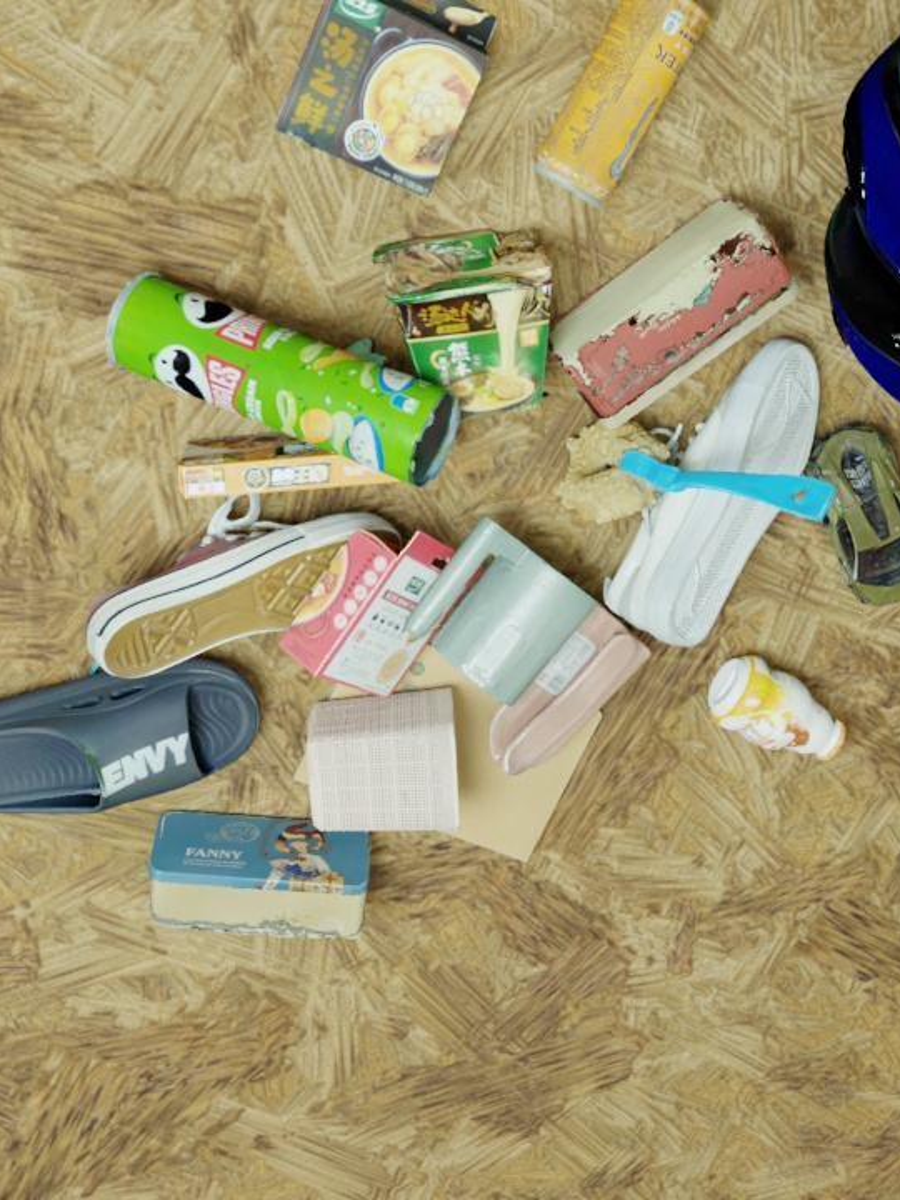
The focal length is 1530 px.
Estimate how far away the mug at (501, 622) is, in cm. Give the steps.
Edge pixels: (442, 570), (555, 657)
Real size across the view: about 10.5 cm
Apparent size = sqrt((555 - 442)^2 + (657 - 570)^2) = 143 px
Depth = focal length * real size / apparent size = 1530 * 10.5 / 143 = 112.3 cm
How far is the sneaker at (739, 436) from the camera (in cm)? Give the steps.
Edge pixels: (805, 346), (642, 630)
Real size across the view: about 24.5 cm
Apparent size = sqrt((805 - 642)^2 + (630 - 346)^2) = 327 px
Depth = focal length * real size / apparent size = 1530 * 24.5 / 327 = 114.6 cm
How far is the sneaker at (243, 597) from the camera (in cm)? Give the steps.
Edge pixels: (89, 655), (400, 536)
Real size across the view: about 24.1 cm
Apparent size = sqrt((400 - 89)^2 + (655 - 536)^2) = 333 px
Depth = focal length * real size / apparent size = 1530 * 24.1 / 333 = 110.7 cm
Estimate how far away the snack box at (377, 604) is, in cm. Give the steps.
Edge pixels: (422, 532), (329, 680)
Real size across the view: about 12.8 cm
Apparent size = sqrt((422 - 329)^2 + (680 - 532)^2) = 175 px
Depth = focal length * real size / apparent size = 1530 * 12.8 / 175 = 111.9 cm
